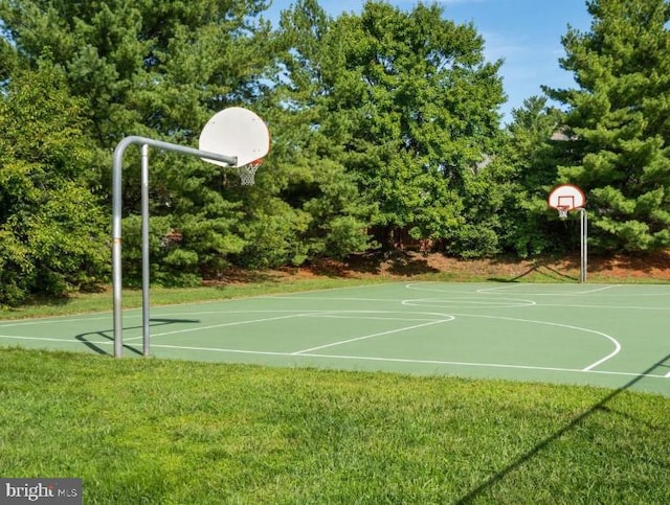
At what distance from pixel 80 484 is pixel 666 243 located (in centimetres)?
2887

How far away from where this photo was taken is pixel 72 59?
1994cm

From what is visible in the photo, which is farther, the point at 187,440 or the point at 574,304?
the point at 574,304

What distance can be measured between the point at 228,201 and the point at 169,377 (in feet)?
55.3

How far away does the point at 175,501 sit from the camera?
3.41m

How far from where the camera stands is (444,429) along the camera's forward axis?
468cm

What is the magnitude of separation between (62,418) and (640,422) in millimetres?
4166

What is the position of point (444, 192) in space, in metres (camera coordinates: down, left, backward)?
(-2.60, -4.78, -29.94)

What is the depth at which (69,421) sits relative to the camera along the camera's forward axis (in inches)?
194

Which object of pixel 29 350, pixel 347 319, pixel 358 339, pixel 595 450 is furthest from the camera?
pixel 347 319

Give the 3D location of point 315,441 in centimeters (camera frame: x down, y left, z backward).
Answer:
(121, 12, -439)

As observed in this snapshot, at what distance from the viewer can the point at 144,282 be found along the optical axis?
842 centimetres

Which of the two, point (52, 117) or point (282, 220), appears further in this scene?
point (282, 220)

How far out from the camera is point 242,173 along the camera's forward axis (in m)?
11.5

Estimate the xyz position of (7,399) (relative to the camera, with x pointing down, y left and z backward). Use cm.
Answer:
(121, 268, -562)

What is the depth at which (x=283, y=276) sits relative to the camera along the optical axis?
29.0m

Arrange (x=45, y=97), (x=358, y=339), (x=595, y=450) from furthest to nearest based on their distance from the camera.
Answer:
(x=45, y=97), (x=358, y=339), (x=595, y=450)

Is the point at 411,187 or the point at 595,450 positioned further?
the point at 411,187

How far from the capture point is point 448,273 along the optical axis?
30703 mm

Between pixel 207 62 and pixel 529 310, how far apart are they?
1241 cm

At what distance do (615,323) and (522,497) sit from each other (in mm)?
10145

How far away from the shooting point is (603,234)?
2944 centimetres

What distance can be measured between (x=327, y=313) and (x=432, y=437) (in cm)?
1079
